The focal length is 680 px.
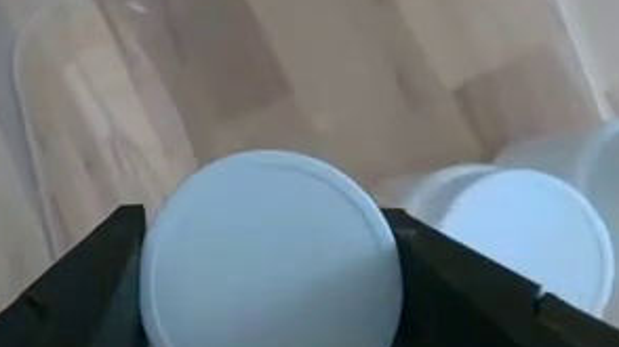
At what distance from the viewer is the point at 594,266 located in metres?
0.143

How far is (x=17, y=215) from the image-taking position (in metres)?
0.199

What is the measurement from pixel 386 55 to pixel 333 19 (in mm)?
20

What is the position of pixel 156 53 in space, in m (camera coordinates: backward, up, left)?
(-0.210, 0.038, 0.048)

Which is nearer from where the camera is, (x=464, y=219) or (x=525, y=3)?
(x=464, y=219)

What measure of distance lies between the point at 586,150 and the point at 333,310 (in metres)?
0.094

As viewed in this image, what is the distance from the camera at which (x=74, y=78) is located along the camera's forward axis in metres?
0.205

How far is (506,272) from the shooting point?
0.086 m

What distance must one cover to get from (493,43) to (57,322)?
0.189 m

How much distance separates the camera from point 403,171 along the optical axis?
21.8cm

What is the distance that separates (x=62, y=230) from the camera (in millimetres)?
201

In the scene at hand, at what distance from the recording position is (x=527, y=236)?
141 mm

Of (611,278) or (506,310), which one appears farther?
(611,278)

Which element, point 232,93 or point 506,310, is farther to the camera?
point 232,93

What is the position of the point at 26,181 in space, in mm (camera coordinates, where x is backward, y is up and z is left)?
(-200, -3, 87)

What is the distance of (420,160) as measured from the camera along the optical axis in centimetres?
21.9

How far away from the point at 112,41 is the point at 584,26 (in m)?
0.152
